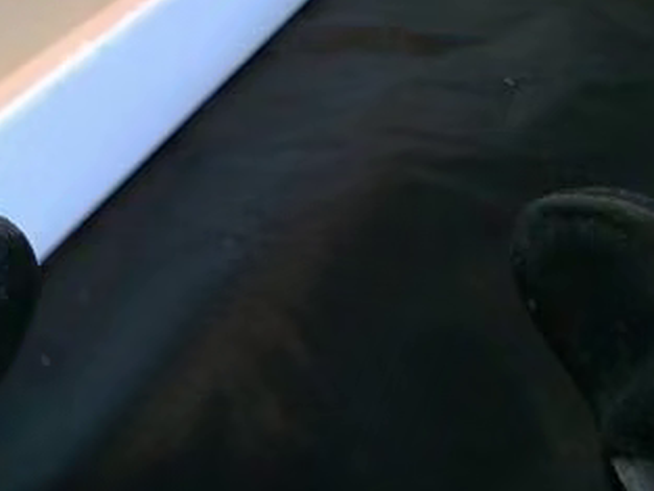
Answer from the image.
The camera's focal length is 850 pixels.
Guess how far the surface at 166,164 is from the lens. Measure in inches.
7.3 inches.

Has the surface at 266,421 got more than 3.2 inches of space between it and the camera? Reply YES or NO.
YES.

At what distance from the camera does the surface at 387,109 appear, in inches?
8.2 inches.

State how much farther from the camera the surface at 258,124 is than the surface at 184,289. Measure in inches.
1.7 inches.

